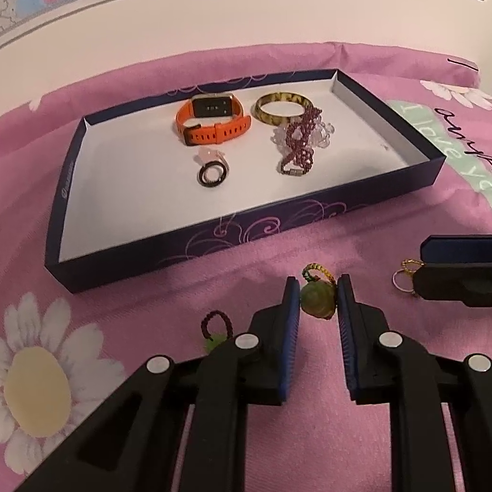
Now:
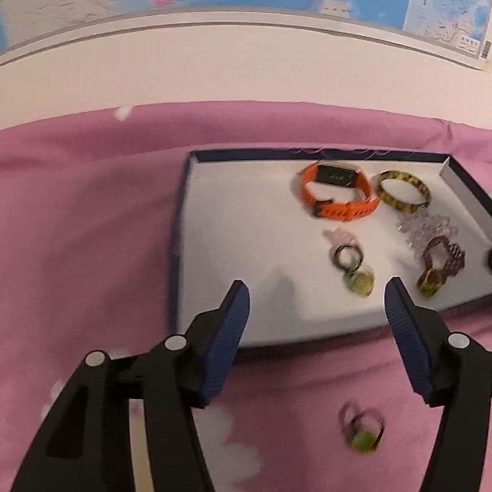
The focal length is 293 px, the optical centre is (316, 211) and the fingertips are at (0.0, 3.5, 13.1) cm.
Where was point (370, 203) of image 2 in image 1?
[239, 121]
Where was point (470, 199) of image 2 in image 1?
[362, 107]
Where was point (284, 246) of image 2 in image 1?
[157, 177]
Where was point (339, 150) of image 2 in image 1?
[215, 84]
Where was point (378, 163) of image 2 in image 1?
[258, 89]
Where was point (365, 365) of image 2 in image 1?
[224, 269]
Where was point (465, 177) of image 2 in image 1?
[352, 86]
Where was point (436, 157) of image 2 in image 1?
[322, 73]
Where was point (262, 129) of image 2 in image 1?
[152, 85]
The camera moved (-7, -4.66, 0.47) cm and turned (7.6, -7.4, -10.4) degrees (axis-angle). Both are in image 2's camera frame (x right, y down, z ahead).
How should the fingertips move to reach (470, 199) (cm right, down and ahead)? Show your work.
Match in image 1: (362, 107)
Lens distortion: too large to triangulate
Depth by eye: about 29.9 cm
Right of the camera: about 17.4 cm
Down from the camera: about -1.3 cm
From the fingertips = (right, down, depth) - fingertips = (17.4, -1.3, 29.9) - (0.0, 3.5, 13.1) = (17.4, -4.8, 16.8) cm
Between the fingers? no
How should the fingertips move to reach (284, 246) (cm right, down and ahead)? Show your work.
Match in image 1: (157, 177)
Lens distortion: too large to triangulate
Depth by eye: about 21.9 cm
Right of the camera = (x - centre x) * depth / focal length = (284 - 316) * 21.9 / 293 = -2.4 cm
Down from the camera = (y - centre y) * depth / focal length = (246 - 211) * 21.9 / 293 = 2.6 cm
From the fingertips = (right, down, depth) - fingertips = (-2.4, 2.6, 21.9) - (0.0, 3.5, 13.1) = (-2.4, -0.9, 8.8) cm
Between the fingers? no
